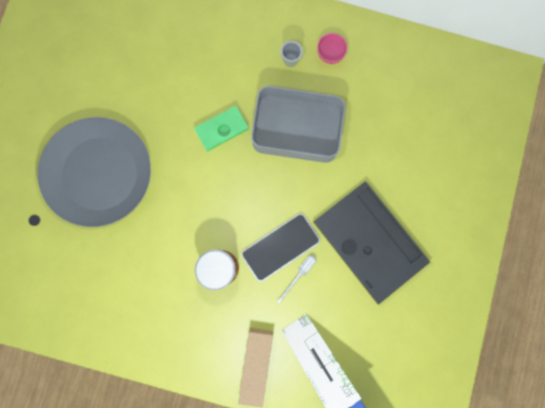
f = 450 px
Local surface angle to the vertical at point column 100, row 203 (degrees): 90°
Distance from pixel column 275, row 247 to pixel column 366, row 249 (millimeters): 192 millimeters
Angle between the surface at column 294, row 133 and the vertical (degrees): 90°
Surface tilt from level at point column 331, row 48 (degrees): 0°
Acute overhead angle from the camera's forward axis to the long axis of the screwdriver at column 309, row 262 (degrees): 42°
